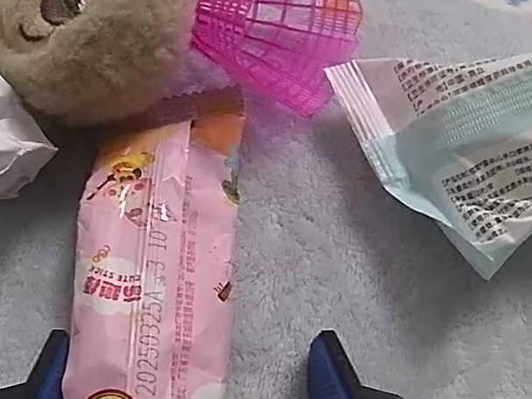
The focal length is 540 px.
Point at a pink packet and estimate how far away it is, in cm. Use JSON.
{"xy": [147, 366], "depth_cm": 10.1}
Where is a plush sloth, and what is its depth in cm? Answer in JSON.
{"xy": [89, 5], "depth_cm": 11.9}
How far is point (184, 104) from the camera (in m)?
0.142
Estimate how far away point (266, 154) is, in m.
0.151
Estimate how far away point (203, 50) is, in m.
0.137
